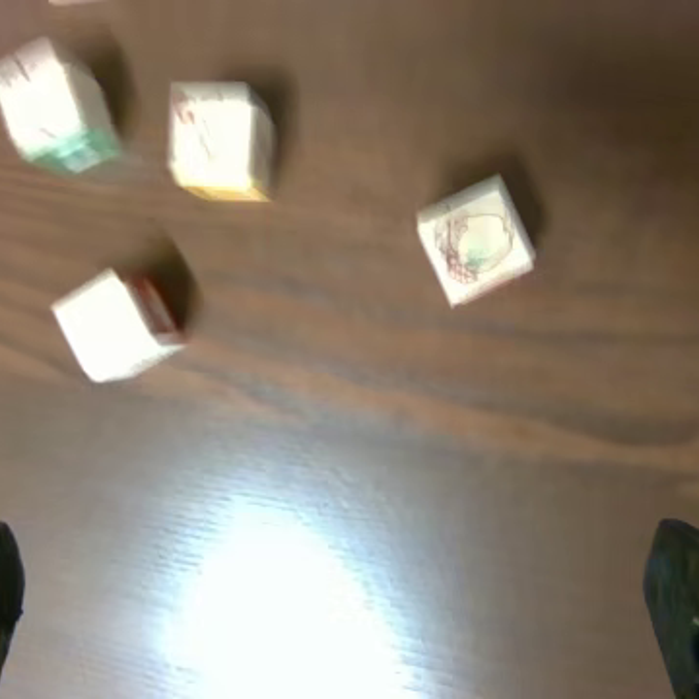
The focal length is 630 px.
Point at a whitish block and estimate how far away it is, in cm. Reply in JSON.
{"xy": [472, 233], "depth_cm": 20.6}
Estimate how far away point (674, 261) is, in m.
0.221
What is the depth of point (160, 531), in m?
0.267
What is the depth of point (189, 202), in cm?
25.7
